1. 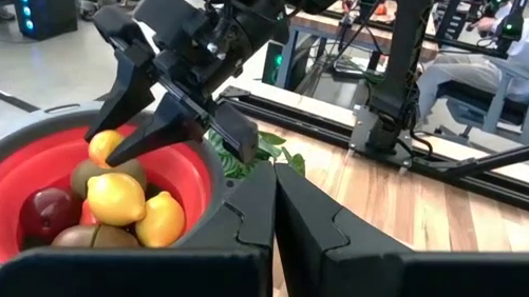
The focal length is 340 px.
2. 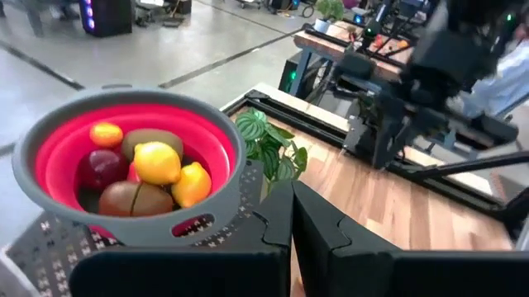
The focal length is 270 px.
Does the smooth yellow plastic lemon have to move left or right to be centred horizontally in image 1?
right

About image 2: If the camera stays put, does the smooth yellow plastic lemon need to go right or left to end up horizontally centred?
right

